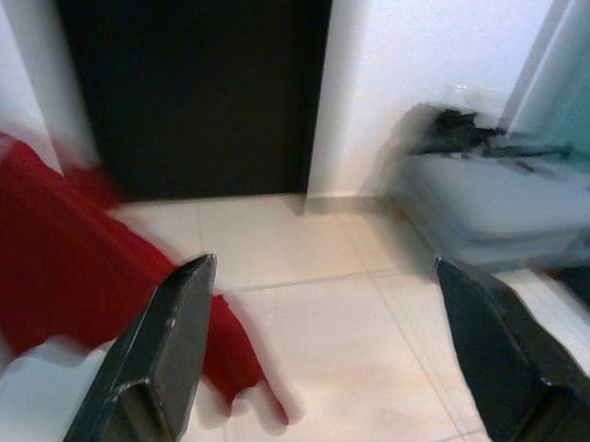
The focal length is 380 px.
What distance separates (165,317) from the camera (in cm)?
7.9

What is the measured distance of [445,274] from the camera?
0.346 ft

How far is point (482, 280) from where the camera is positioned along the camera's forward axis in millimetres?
90

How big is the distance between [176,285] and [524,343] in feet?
0.246

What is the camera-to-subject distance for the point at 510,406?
2.94 inches

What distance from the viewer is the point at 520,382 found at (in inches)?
2.82

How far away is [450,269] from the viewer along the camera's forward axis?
0.102 m

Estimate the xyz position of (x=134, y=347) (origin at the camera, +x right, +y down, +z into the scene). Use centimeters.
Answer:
(-3.1, 2.4, 7.4)

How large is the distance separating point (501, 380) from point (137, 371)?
0.071m

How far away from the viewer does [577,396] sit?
2.58 inches

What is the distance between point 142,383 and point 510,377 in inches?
2.74

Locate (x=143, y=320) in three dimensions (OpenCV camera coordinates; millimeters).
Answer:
(-32, 21, 81)

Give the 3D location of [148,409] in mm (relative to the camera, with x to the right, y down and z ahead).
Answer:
(-27, 35, 70)

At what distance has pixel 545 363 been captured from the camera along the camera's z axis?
6.9 centimetres

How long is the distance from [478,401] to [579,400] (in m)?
0.024

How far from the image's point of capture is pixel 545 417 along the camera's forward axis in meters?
0.069

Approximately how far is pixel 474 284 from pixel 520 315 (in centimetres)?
1.2
